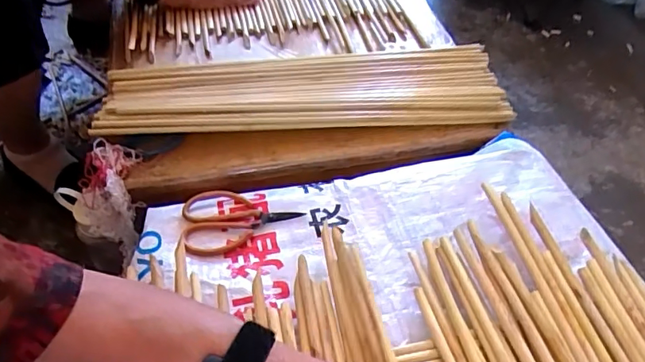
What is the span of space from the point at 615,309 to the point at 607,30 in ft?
3.23

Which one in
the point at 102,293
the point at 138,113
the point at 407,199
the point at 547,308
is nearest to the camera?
the point at 102,293

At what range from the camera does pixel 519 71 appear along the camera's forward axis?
3.695 feet

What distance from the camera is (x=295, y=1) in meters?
0.88

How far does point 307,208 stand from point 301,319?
5.13 inches

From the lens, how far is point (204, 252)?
490 mm

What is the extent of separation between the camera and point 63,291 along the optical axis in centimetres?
25.8

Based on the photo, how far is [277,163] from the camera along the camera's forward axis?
64.0 cm

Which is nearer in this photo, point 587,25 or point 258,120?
point 258,120

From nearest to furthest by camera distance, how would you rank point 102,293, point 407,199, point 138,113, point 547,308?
point 102,293, point 547,308, point 407,199, point 138,113

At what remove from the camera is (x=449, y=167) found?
0.56m

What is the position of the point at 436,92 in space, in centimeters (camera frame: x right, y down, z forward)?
(15.7, -12.2, 69.4)

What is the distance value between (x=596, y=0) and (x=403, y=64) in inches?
33.14

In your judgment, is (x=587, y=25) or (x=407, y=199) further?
(x=587, y=25)

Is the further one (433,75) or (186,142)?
(433,75)

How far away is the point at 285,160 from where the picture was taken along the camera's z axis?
0.64 meters

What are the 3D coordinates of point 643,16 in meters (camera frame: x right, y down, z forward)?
(0.778, -0.400, 1.221)

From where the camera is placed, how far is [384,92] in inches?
27.62

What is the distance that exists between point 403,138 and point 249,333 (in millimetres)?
432

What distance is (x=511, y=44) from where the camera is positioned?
3.914ft

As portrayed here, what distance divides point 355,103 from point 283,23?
246mm

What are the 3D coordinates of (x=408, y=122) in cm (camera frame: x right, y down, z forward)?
(11.5, -7.8, 67.2)

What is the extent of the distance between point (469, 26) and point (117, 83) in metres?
0.85
